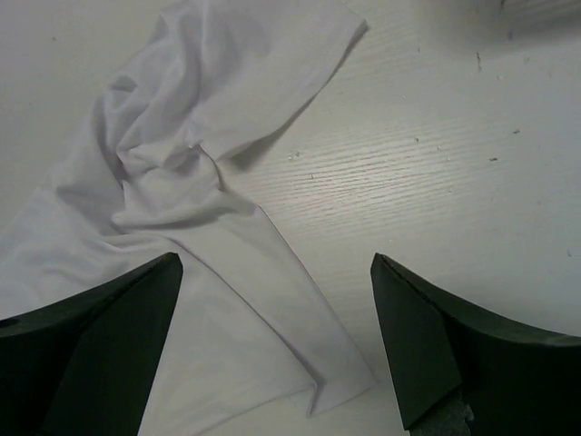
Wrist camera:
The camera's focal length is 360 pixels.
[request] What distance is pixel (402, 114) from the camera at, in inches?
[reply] 10.1 inches
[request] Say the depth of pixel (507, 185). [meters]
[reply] 0.232 meters
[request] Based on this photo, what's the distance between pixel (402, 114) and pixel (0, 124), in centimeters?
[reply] 45.7 centimeters
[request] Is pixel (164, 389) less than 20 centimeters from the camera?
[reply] no
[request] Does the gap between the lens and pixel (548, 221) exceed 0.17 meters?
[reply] yes
